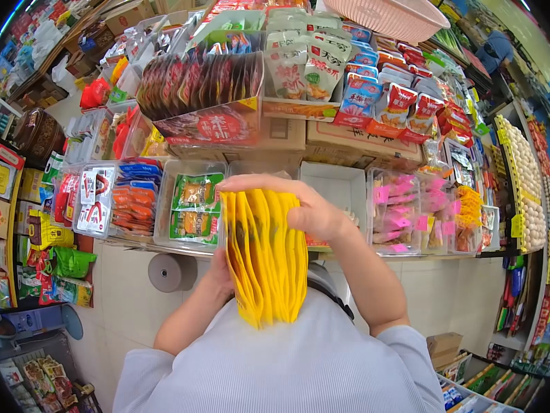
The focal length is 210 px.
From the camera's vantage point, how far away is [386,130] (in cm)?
36.7

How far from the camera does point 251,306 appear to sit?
0.236 m

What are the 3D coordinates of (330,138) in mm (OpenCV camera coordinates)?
(108, -133, 391)

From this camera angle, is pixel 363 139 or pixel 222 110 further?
pixel 363 139

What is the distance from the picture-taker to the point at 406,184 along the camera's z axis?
1.446 feet

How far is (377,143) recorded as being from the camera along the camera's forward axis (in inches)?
15.42

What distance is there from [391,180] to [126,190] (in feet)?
2.051

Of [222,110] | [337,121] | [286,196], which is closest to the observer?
[286,196]

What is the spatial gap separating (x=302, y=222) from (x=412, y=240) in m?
0.436

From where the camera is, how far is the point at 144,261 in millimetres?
1071

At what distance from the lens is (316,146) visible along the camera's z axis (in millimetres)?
408

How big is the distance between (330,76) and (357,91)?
0.251 feet

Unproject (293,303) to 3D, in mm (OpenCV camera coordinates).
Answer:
(24, 124, 252)

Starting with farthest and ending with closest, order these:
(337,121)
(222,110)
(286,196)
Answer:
1. (337,121)
2. (222,110)
3. (286,196)

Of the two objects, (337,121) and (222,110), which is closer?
(222,110)

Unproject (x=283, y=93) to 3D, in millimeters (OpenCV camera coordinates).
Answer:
(16, -204, 344)

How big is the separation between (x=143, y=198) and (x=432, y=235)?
0.772 metres

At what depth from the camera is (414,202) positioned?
0.467 meters

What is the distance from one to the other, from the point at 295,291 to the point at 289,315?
3.7cm

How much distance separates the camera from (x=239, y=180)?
22.1cm

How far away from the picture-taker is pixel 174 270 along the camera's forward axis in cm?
108.1

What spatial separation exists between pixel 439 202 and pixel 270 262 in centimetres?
53.2
